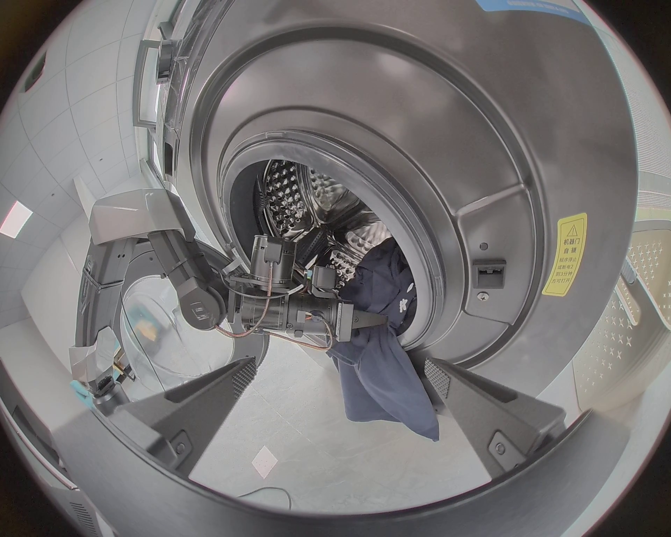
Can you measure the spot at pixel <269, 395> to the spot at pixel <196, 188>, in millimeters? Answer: 766 mm
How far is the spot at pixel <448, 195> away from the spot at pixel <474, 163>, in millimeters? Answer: 23 mm
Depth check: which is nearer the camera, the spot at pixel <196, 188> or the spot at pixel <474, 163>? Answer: the spot at pixel <474, 163>
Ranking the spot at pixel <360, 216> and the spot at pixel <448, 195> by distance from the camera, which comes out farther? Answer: the spot at pixel <360, 216>
